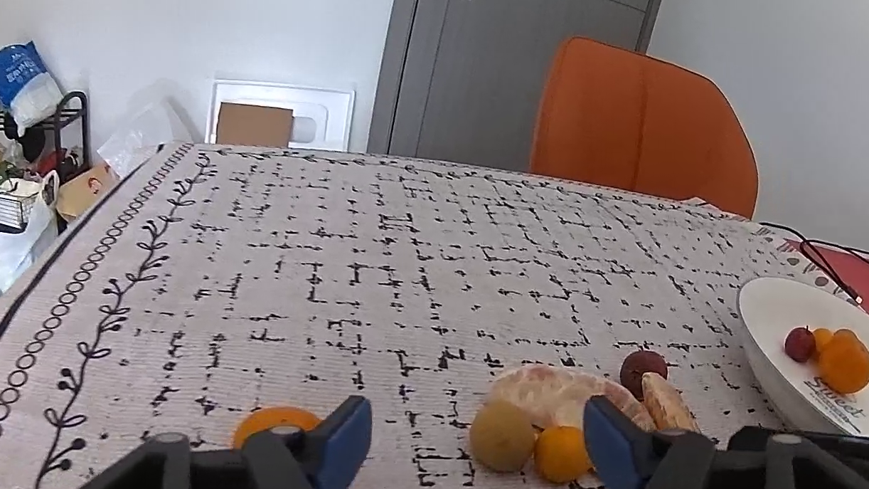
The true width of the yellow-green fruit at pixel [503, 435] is 2.7 centimetres.
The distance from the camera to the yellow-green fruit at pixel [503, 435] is 20.3 centimetres.
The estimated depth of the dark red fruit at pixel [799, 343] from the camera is 32.6 centimetres.
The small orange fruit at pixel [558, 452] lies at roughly 20.3 centimetres from the camera.
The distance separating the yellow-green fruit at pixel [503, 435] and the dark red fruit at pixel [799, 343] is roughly 24.9 centimetres.
